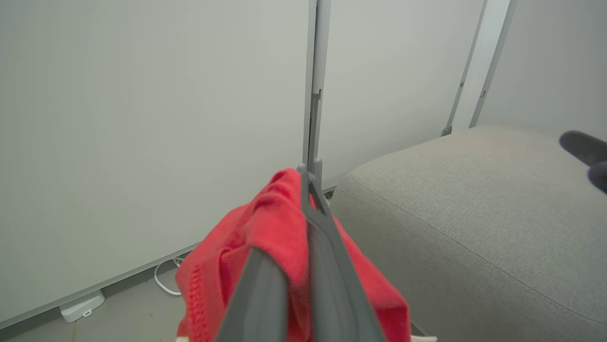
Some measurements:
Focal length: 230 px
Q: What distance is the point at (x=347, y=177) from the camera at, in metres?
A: about 0.638 m
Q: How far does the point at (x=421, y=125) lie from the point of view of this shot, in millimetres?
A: about 1285 mm
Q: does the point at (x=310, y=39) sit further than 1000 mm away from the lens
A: nope
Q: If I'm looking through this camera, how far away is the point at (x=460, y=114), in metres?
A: about 1.338 m
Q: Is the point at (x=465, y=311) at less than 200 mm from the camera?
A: nope
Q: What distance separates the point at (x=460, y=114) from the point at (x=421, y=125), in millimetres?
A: about 273 mm
